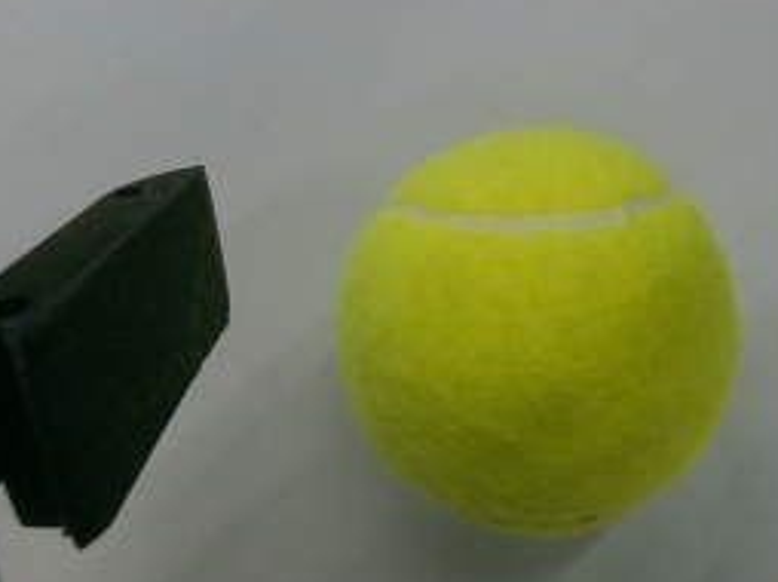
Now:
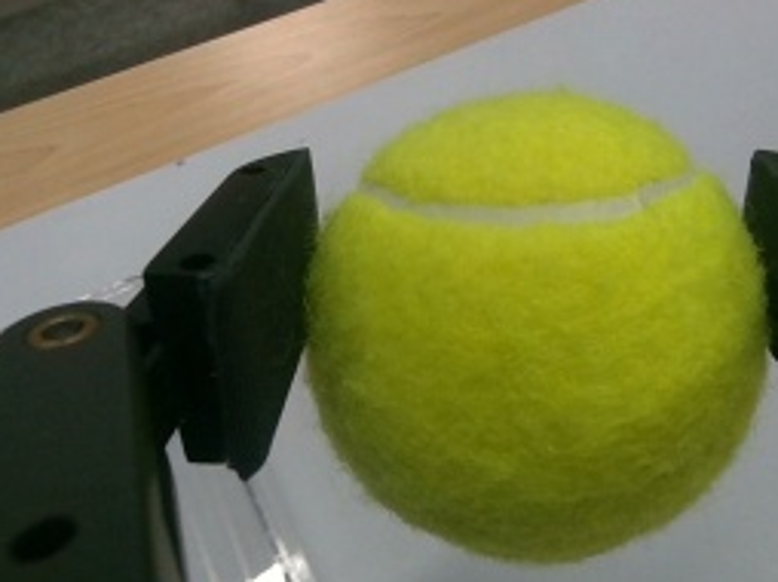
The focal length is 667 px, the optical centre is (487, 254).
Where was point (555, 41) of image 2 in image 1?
out of view
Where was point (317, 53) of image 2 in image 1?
out of view
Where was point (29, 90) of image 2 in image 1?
out of view
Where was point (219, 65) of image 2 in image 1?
out of view
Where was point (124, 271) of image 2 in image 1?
out of view
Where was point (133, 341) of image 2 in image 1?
on the gripper
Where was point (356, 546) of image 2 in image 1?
out of view
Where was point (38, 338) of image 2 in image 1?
on the gripper
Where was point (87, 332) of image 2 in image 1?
on the gripper
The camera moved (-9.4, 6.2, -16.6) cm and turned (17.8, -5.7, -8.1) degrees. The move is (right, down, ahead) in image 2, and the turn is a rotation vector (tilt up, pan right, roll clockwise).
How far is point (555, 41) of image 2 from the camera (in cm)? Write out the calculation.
Same point in image 1: out of view, so can't triangulate
Depth by eye: about 36.7 cm
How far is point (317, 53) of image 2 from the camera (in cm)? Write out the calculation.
Same point in image 1: out of view, so can't triangulate
Depth by eye: about 39.0 cm
